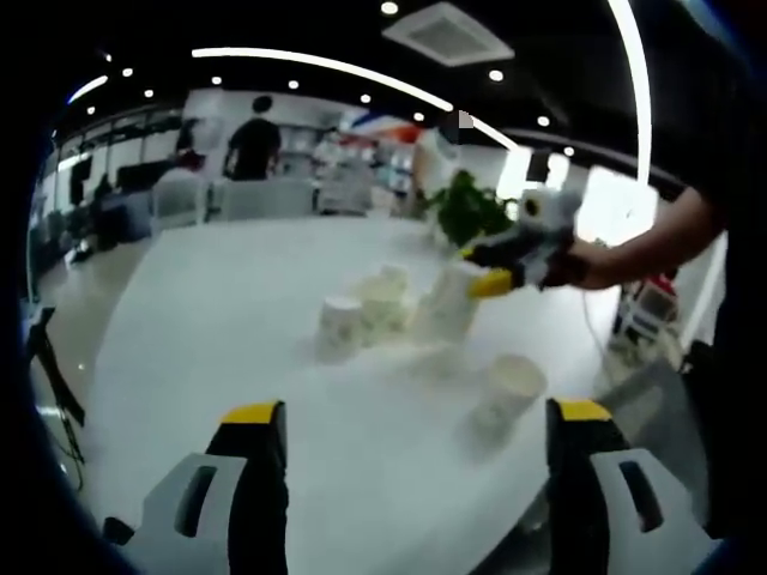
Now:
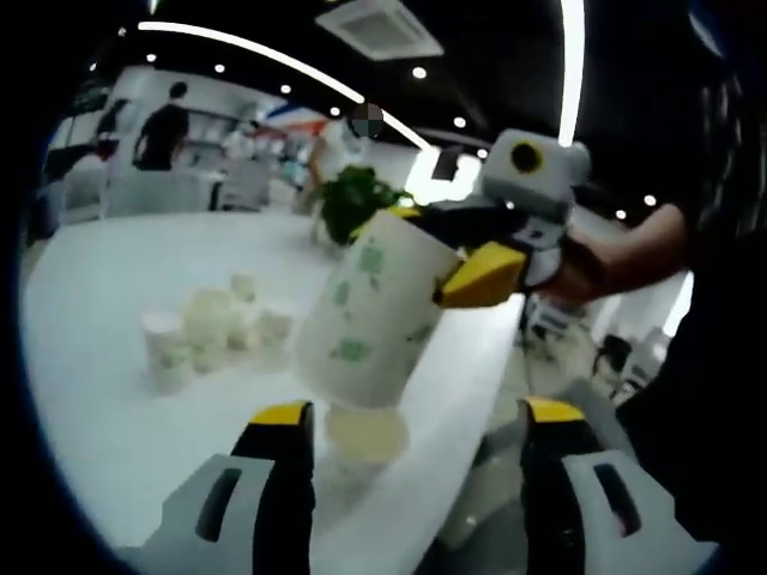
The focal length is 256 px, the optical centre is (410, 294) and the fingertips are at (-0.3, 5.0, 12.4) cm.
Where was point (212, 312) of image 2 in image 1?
[382, 294]
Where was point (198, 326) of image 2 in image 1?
[374, 305]
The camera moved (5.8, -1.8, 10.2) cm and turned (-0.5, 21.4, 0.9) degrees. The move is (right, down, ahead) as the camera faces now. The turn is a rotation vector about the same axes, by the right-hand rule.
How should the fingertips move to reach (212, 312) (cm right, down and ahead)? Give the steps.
Match in image 1: (382, 294)
Lens distortion: too large to triangulate
Depth ≈ 23.1 cm
Right of the camera ≈ -23.0 cm
Down from the camera ≈ 2.0 cm
Offset = (right, down, depth) - fingertips = (-23.0, 2.0, 23.1) - (-0.3, 5.0, 12.4) = (-22.7, -3.0, 10.7) cm
Is that point where the fingertips would close? no
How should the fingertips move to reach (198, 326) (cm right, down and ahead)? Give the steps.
Match in image 1: (374, 305)
Lens distortion: too large to triangulate
Depth ≈ 20.7 cm
Right of the camera ≈ -23.3 cm
Down from the camera ≈ 3.5 cm
Offset = (right, down, depth) - fingertips = (-23.3, 3.5, 20.7) - (-0.3, 5.0, 12.4) = (-23.0, -1.5, 8.3) cm
Is that point where the fingertips would close? no
